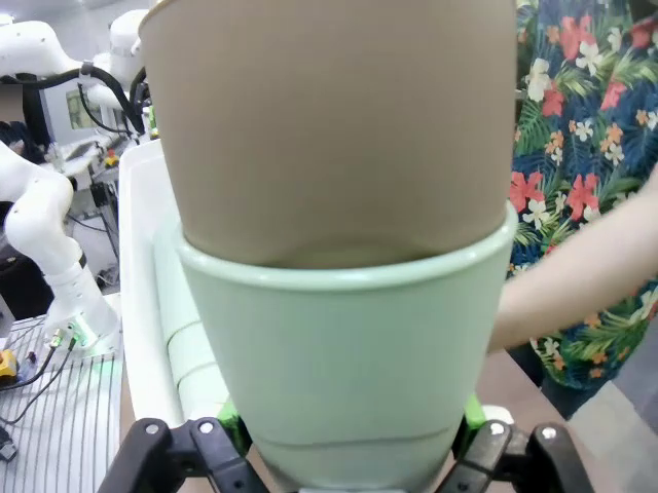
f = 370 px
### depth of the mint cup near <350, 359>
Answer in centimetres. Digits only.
6.3

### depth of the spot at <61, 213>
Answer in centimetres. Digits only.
65.3

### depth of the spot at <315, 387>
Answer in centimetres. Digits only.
6.8

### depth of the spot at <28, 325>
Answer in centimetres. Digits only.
81.5

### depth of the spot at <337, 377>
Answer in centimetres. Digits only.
6.6

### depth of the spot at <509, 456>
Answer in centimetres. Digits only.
8.2

